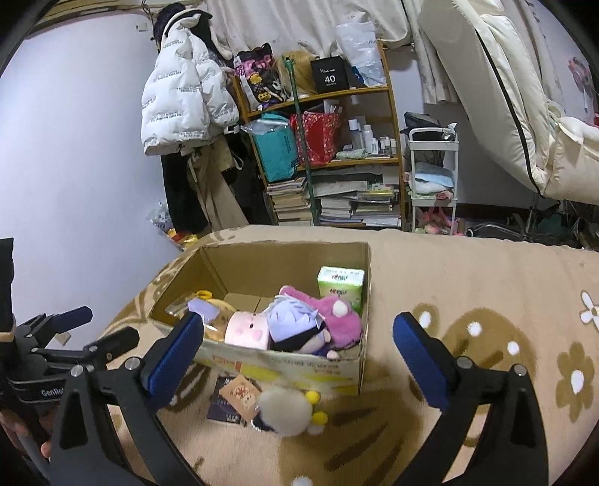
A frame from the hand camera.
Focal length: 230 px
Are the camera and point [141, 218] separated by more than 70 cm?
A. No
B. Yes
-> B. Yes
